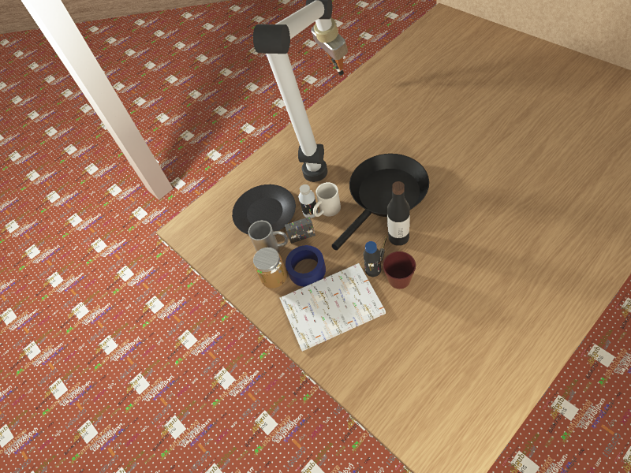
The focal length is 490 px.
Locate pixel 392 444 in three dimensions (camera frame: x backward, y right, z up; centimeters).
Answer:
(-112.0, 17.5, -47.2)

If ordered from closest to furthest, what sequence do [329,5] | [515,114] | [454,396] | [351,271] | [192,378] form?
[454,396], [351,271], [329,5], [515,114], [192,378]

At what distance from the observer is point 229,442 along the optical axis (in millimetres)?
2037

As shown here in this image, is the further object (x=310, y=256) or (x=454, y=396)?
(x=310, y=256)

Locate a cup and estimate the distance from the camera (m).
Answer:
(399, 269), 1.361 m

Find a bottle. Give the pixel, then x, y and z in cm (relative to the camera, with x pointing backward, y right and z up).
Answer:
[307, 201], at (-144.8, -2.4, 10.3)

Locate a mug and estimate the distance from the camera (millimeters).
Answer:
(262, 232), 1439 millimeters

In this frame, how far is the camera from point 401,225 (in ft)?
4.372

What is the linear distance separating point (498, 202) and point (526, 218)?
90 mm

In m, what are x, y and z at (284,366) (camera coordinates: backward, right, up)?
(-2.188, -0.138, -0.576)

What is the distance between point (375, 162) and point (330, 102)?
1.210ft

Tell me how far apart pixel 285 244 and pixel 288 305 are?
0.617 feet

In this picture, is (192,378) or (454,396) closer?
(454,396)

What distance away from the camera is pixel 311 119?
5.779ft

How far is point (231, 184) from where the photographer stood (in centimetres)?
164.0

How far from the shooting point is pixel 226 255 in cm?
148.1

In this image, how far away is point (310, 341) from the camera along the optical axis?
1.273 m

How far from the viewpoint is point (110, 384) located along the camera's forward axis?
226.0 centimetres

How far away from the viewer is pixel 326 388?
3.980ft

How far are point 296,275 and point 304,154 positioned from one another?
15.49 inches
